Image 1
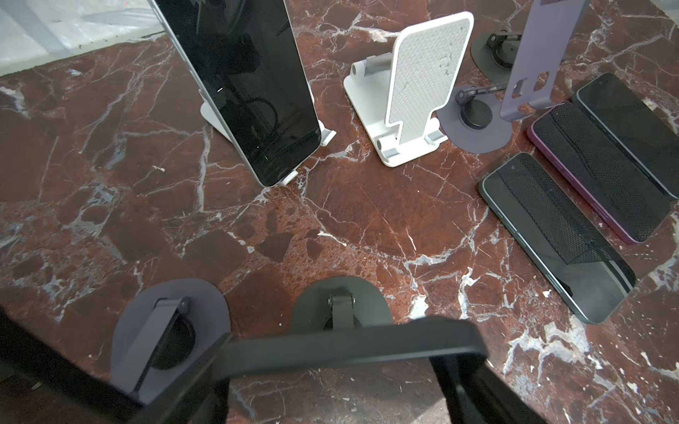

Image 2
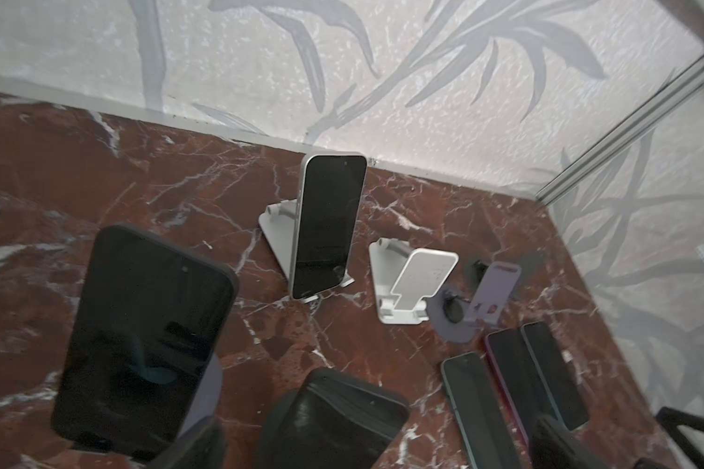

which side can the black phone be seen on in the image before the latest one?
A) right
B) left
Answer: A) right
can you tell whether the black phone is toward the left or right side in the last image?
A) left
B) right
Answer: B) right
